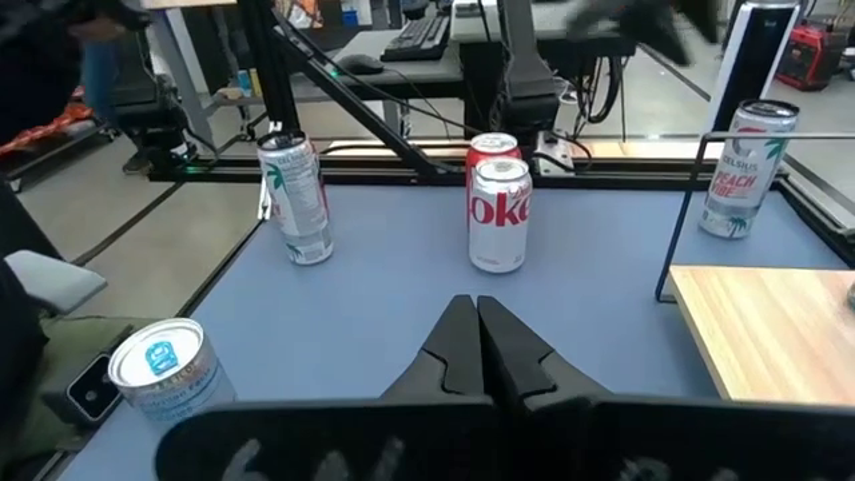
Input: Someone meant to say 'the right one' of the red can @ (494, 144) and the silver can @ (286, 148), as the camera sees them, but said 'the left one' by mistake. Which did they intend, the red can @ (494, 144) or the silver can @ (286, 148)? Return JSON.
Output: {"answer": "the red can"}
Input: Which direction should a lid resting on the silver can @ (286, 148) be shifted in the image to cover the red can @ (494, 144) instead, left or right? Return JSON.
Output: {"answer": "right"}
